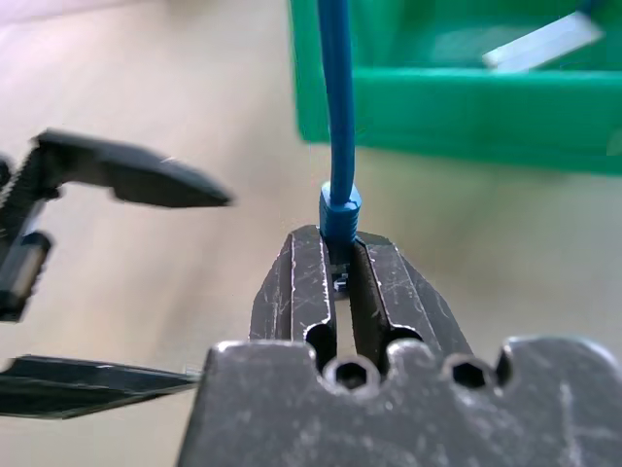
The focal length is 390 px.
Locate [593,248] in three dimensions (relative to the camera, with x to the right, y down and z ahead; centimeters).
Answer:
(9.3, 0.6, 12.3)

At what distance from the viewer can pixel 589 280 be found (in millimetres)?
120

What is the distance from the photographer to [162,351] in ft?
0.528

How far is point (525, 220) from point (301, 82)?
0.093m

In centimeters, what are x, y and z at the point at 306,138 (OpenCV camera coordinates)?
(0.0, -3.7, 15.6)

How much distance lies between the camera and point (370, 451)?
0.037 meters

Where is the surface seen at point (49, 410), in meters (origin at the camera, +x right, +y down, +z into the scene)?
(-0.075, 0.052, 0.111)

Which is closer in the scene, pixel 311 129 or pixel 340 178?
pixel 340 178

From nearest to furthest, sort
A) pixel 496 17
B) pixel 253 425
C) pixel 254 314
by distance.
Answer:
pixel 253 425 < pixel 254 314 < pixel 496 17

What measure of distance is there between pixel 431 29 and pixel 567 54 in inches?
2.54

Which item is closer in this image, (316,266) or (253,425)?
(253,425)

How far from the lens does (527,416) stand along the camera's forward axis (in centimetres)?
4.0

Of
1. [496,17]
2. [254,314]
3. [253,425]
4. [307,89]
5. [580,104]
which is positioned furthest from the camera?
[496,17]

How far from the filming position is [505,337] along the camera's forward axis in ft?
0.400

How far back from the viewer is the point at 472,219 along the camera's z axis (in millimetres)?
140

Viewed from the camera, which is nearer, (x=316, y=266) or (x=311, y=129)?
(x=316, y=266)

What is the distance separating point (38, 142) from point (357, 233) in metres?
0.128

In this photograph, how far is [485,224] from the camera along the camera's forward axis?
0.452 feet

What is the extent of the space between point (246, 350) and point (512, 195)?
0.407ft

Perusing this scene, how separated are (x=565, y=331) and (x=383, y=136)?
0.090m

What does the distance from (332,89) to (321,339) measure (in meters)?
0.043

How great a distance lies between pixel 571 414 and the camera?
0.133 feet

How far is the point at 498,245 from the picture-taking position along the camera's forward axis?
0.134 metres
